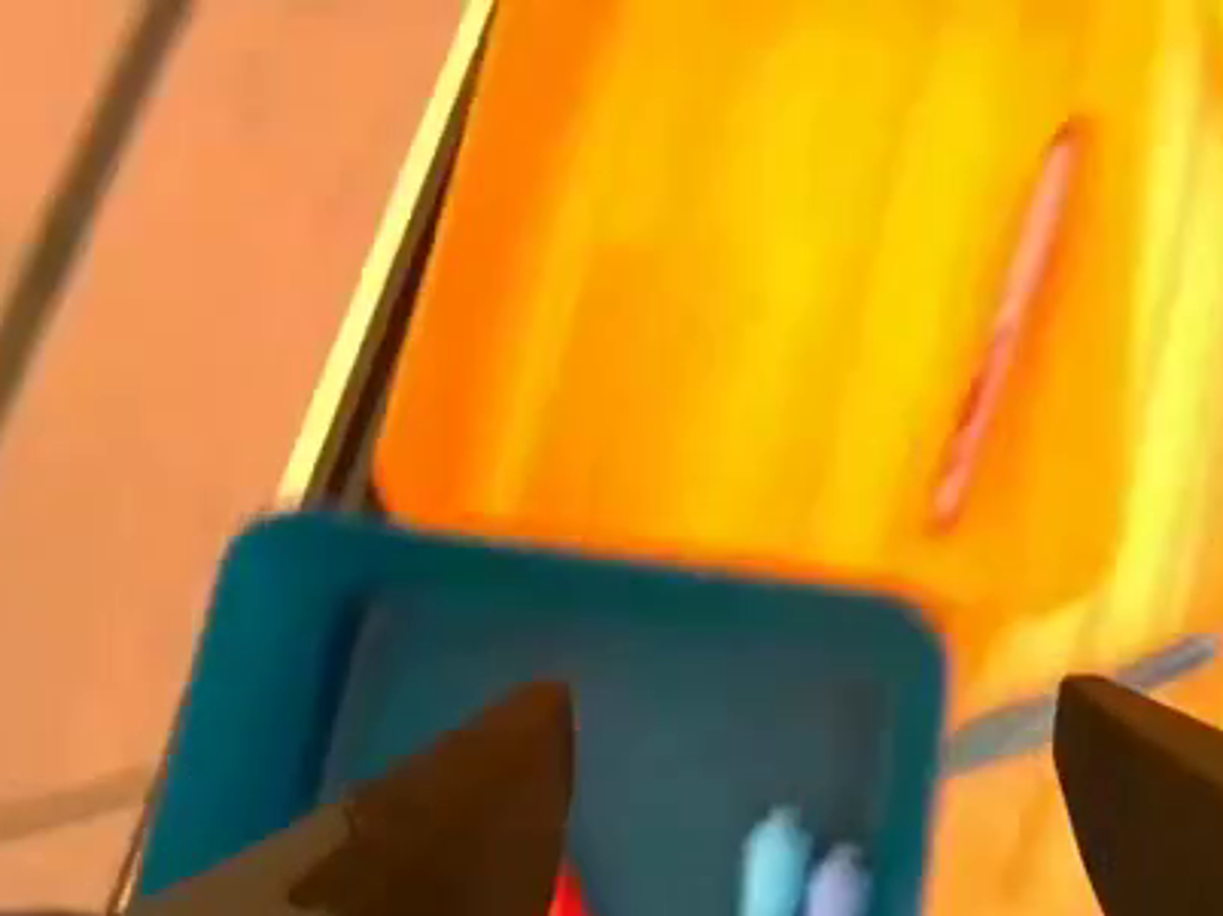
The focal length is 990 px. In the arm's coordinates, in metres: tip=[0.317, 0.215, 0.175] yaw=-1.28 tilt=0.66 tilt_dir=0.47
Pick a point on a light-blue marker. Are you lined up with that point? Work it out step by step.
Light-blue marker: pixel (777, 841)
Where the gripper would land if lowered straight down: (860, 807)
Error right in the image ≈ -0.024 m
Error up in the image ≈ -0.010 m
Image right, in the arm's axes = (cos(yaw), sin(yaw)) = (cos(-1.28), sin(-1.28)) = (0.287, -0.958)
Image up, in the arm's axes = (-sin(yaw), cos(yaw)) = (0.958, 0.287)
Move = error right · image right + error up · image up = -0.024 · (0.287, -0.958) + (-0.010) · (0.958, 0.287) = (-0.016, 0.020) m
New position = tip + move = (0.317, 0.215) + (-0.016, 0.020) = (0.301, 0.235) m
Length of the move = √((-0.016)² + 0.020²) = 0.026 m
Lined up (within 0.02 m)? 0.026 ≥ 0.02, so no
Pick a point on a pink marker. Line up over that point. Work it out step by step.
Pink marker: pixel (1063, 156)
Where the gripper would land if lowered straight down: (860, 807)
Error right in the image ≈ 0.074 m
Error up in the image ≈ 0.206 m
Image right, in the arm's axes = (cos(yaw), sin(yaw)) = (cos(-1.28), sin(-1.28)) = (0.287, -0.958)
Image up, in the arm's axes = (-sin(yaw), cos(yaw)) = (0.958, 0.287)
Move = error right · image right + error up · image up = 0.074 · (0.287, -0.958) + 0.206 · (0.958, 0.287) = (0.219, -0.012) m
New position = tip + move = (0.317, 0.215) + (0.219, -0.012) = (0.536, 0.203) m
Length of the move = √(0.219² + (-0.012)²) = 0.219 m
Lined up already (within 0.02 m)? 0.219 ≥ 0.02, so no
